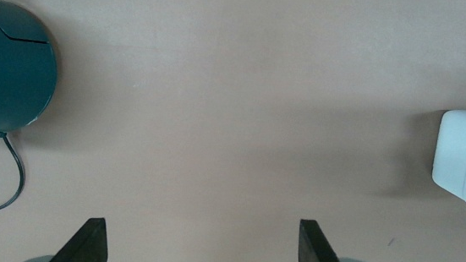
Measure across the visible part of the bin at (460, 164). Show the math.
Physical size ≈ 14.6 cm
Opposite edges: (461, 110), (461, 199)
Size in pixels = 199 − 110 = 89 px
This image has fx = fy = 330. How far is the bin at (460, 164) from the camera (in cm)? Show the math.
Depth = focal length × physical size ÷ size in pixels = 330 × 14.6 ÷ 89 = 54.1 cm
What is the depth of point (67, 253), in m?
0.117
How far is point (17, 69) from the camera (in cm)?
46.1
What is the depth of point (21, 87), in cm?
47.9
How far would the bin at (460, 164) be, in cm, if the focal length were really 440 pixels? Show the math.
Depth = focal length × physical size ÷ size in pixels = 440 × 14.6 ÷ 89 = 72.2 cm
